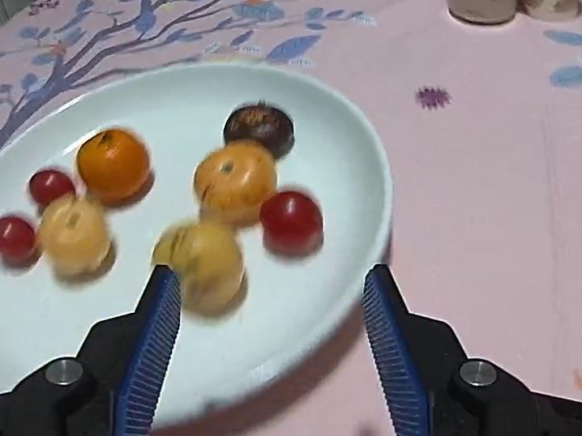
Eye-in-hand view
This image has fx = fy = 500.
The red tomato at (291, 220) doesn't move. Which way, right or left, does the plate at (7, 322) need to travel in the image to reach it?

Right

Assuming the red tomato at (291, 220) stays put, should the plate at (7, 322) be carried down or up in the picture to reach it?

Up

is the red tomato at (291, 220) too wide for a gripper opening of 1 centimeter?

Yes

